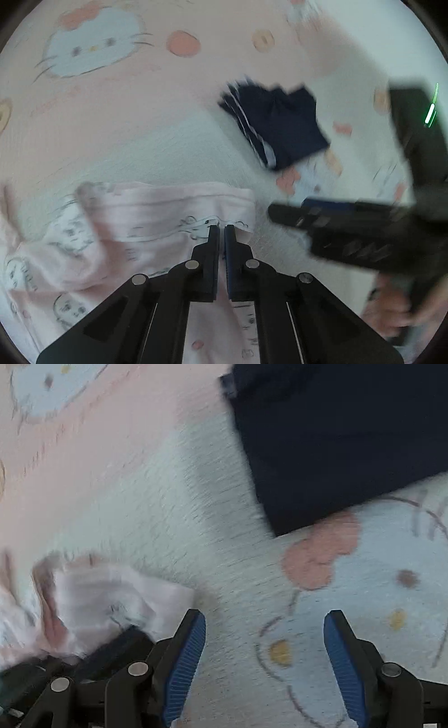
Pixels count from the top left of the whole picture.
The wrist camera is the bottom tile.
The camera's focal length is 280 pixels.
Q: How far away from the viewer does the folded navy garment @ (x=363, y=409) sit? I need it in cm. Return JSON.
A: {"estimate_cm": 13.0}
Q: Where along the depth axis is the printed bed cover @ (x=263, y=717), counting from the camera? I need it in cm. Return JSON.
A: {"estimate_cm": 12.8}
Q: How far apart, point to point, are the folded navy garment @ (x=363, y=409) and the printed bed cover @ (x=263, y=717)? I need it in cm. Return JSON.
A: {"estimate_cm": 18.2}
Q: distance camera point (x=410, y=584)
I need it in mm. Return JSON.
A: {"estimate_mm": 115}
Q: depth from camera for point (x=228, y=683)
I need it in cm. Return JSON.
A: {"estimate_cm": 13.8}
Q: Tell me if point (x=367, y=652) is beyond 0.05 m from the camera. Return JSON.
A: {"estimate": true}
